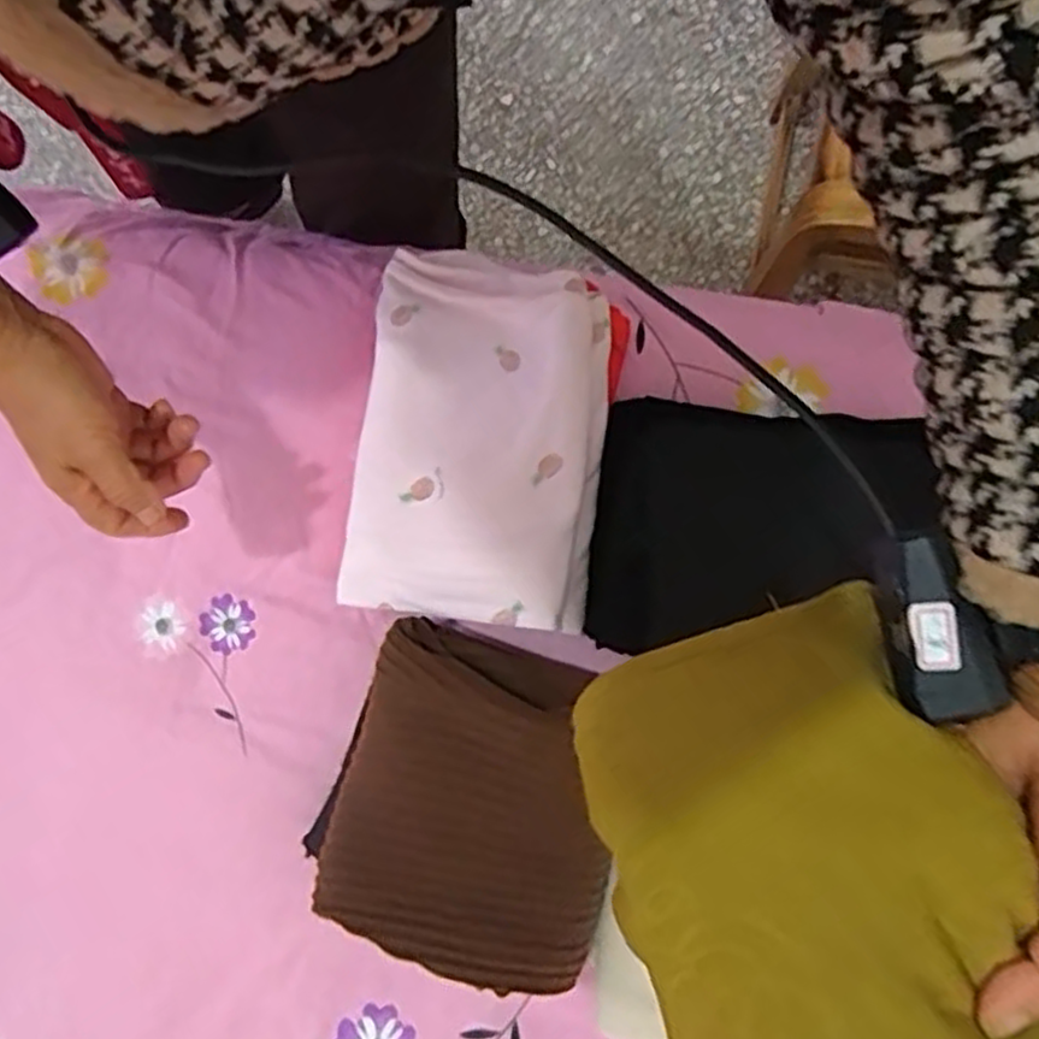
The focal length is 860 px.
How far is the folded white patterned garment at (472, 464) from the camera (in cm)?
62.9
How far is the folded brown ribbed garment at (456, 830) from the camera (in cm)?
56.2
